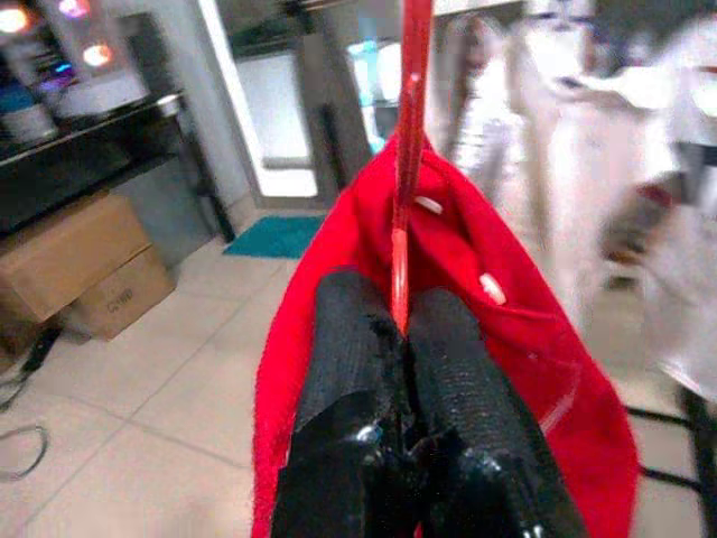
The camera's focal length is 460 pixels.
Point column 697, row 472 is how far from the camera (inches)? 33.6 in
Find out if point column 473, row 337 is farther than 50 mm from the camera Yep
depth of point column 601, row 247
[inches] 23.9 in
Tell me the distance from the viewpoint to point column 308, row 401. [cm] 6.2 cm
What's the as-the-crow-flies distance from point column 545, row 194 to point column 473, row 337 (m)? 0.628 m
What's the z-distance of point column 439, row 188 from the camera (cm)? 11.5 cm
